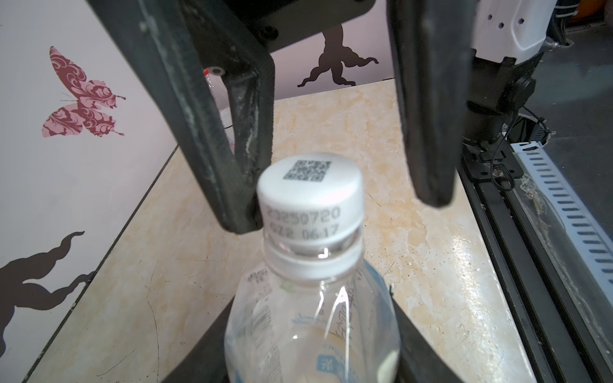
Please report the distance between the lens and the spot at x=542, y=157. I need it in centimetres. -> 34.7 centimetres.
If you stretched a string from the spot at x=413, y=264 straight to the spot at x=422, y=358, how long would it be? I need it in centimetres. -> 27.7 centimetres.
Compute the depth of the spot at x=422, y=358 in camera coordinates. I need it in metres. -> 0.060 metres.
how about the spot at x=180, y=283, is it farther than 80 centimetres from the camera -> No.
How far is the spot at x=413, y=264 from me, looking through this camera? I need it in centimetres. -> 30.4 centimetres.
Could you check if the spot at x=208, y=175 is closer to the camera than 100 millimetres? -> Yes.
